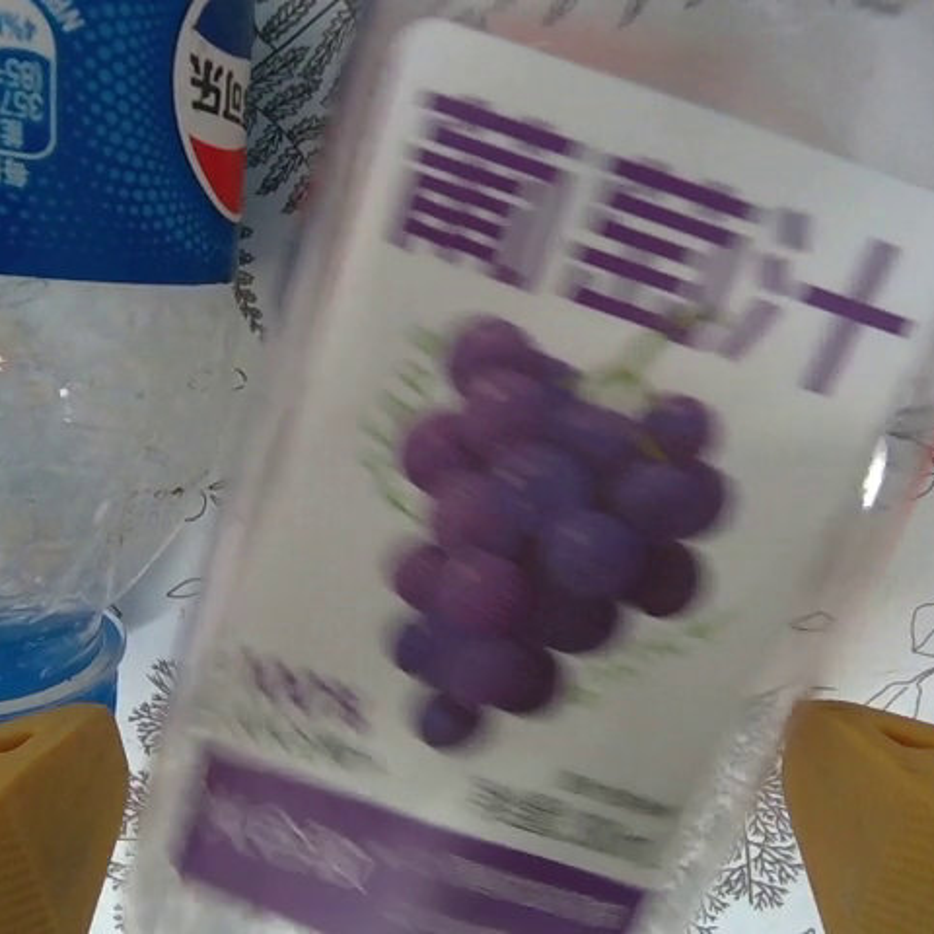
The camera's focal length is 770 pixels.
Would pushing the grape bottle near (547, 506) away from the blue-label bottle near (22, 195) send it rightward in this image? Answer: yes
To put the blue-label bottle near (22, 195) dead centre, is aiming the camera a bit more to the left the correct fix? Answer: yes
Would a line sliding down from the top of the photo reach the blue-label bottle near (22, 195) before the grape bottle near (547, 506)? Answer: yes
